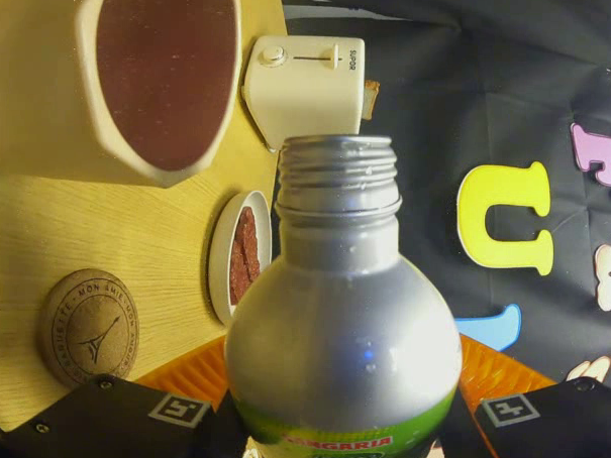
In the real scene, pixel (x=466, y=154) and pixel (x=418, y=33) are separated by 18 inches, point to point.
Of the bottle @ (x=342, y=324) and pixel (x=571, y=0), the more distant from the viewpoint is pixel (x=571, y=0).
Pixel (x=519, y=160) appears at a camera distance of 28 inches.
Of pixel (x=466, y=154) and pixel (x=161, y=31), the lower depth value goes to pixel (x=161, y=31).
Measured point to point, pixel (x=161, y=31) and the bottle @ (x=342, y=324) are 5 inches apart.
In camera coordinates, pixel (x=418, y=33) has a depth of 30 inches.
